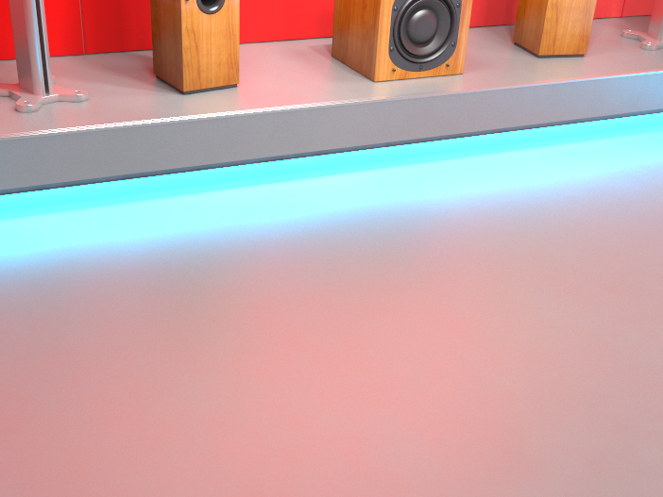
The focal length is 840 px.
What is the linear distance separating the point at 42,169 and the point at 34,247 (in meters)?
0.24

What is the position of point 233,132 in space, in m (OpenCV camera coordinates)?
(-0.30, -0.35, 2.54)

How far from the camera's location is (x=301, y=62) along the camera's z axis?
10.0 ft

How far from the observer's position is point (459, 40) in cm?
295

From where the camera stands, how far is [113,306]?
6.53ft

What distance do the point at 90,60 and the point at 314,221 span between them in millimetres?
1113

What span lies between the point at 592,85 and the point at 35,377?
2.23m

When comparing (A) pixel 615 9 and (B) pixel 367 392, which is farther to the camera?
(A) pixel 615 9

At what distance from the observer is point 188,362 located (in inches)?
71.2

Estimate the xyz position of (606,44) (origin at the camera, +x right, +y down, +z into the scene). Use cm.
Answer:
(114, -84, 352)

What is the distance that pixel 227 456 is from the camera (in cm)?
155

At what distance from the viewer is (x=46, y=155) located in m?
2.32

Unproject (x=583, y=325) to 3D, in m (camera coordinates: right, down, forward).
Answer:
(0.60, 0.19, 2.03)

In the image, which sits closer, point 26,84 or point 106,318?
point 106,318

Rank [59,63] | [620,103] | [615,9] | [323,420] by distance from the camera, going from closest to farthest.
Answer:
[323,420]
[59,63]
[620,103]
[615,9]

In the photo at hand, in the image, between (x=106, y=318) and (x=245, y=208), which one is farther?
(x=245, y=208)

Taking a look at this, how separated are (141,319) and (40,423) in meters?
0.41

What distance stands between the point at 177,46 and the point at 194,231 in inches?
25.3

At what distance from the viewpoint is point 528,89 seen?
2.95 m

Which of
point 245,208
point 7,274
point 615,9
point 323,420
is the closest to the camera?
point 323,420

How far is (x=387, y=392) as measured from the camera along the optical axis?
1.76 meters

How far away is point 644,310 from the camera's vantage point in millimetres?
2113

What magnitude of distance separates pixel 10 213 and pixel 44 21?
0.58 meters
